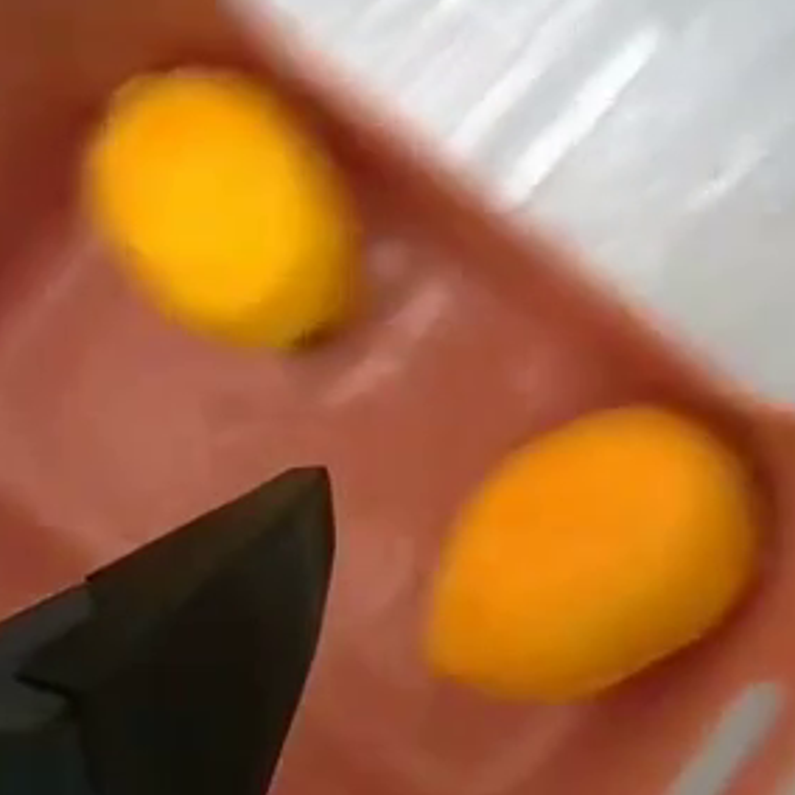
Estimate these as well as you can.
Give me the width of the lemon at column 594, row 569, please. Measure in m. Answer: approx. 0.053 m
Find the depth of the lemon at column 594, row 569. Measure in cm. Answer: approx. 18.4 cm
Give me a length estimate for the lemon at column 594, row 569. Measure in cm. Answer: approx. 7.8 cm
